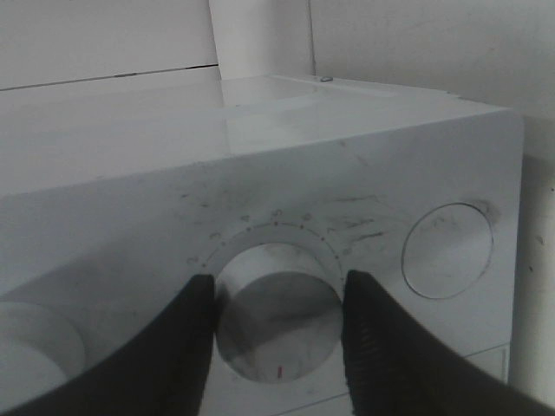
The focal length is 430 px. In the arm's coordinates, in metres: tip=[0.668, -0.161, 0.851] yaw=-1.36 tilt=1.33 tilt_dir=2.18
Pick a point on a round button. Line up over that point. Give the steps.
Round button: pixel (448, 251)
Spot straight below the gripper: (278, 304)
Error right in the image ≈ -0.012 m (measured in the arm's xy plane; from this camera angle, the point appears right of the landing spot)
Error up in the image ≈ -0.011 m (measured in the arm's xy plane; from this camera angle, the point appears above the landing spot)
Image right, in the arm's axes = (cos(yaw), sin(yaw)) = (cos(-1.36), sin(-1.36)) = (0.209, -0.978)
Image up, in the arm's axes = (-sin(yaw), cos(yaw)) = (0.978, 0.209)
Move = error right · image right + error up · image up = -0.012 · (0.209, -0.978) + (-0.011) · (0.978, 0.209) = (-0.013, 0.009) m
Target = tip + move = (0.668, -0.161) + (-0.013, 0.009) = (0.655, -0.152) m
Length of the move = √((-0.013)² + 0.009²) = 0.016 m
Already lined up (within 0.02 m)? 0.016 < 0.02, so yes
